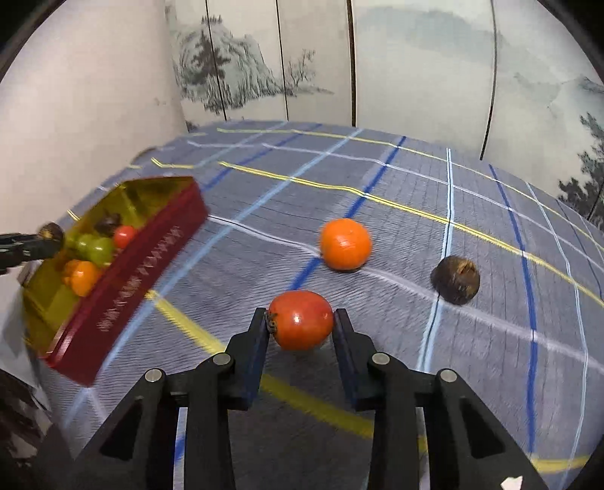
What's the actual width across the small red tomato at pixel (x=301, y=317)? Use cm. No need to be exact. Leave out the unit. 3
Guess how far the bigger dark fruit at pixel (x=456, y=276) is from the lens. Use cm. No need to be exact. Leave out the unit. 14
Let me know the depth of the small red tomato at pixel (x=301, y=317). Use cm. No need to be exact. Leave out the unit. 11
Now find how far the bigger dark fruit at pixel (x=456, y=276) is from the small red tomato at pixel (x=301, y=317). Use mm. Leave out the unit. 117
